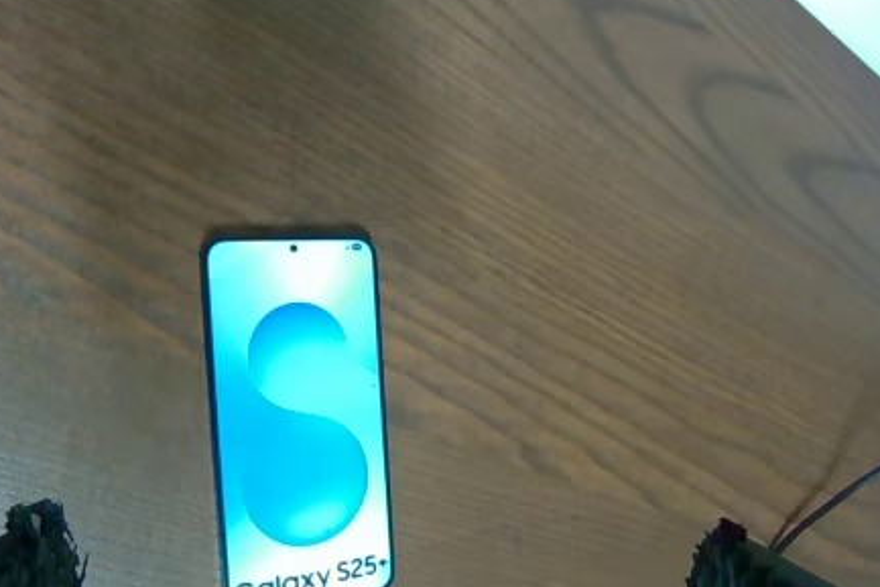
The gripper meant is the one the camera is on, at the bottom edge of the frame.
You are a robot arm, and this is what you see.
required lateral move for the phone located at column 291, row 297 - Left.
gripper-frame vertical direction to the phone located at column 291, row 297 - Down.
